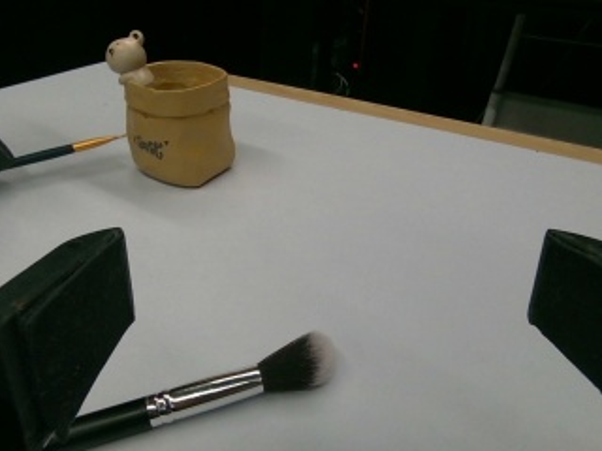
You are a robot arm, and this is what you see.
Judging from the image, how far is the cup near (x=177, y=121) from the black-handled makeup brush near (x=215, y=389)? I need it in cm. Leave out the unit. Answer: 19.0
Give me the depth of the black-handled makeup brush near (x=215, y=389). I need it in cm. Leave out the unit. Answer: 16.3
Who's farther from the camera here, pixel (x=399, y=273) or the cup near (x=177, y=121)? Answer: cup near (x=177, y=121)
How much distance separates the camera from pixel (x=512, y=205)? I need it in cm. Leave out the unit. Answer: 30.1
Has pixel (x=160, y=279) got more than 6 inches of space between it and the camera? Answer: yes
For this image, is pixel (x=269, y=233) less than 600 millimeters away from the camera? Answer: yes
